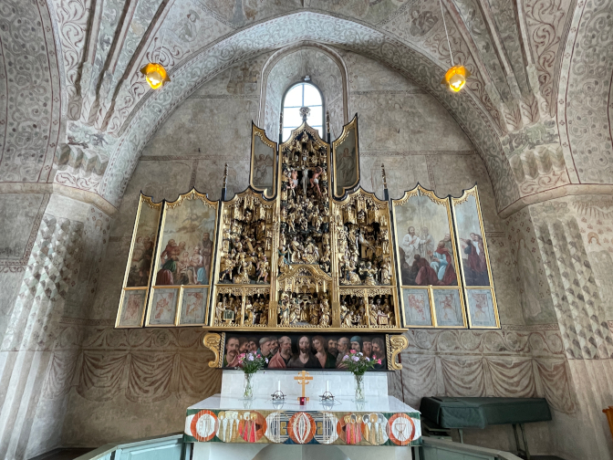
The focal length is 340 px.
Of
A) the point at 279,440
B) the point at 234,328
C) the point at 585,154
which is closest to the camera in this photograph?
the point at 279,440

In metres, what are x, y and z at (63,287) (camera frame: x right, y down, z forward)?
(-5.50, 1.31, 7.58)

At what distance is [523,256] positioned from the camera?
807cm

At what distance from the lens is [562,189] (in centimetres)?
752

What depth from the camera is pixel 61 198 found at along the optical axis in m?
7.80

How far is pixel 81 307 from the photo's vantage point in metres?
8.06

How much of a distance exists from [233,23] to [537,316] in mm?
11121

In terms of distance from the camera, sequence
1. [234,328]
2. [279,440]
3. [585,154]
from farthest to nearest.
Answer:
[585,154] > [234,328] > [279,440]

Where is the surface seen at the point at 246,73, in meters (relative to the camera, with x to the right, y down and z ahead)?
(-1.89, -4.95, 10.61)

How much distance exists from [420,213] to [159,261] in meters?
5.60

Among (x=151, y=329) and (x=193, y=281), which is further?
(x=151, y=329)

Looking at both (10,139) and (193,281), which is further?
(10,139)

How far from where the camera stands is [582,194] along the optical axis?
295 inches

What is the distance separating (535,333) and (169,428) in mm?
8578

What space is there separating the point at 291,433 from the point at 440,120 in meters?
8.99

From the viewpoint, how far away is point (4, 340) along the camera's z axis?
260 inches

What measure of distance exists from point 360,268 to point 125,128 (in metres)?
7.10

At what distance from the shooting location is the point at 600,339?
22.0 feet

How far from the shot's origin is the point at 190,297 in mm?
6680

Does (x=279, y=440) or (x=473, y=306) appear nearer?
(x=279, y=440)

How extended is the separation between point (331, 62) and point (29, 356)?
1105 cm

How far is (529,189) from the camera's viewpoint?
7918mm

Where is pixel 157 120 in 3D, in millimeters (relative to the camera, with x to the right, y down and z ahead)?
(-4404, -3246, 9898)
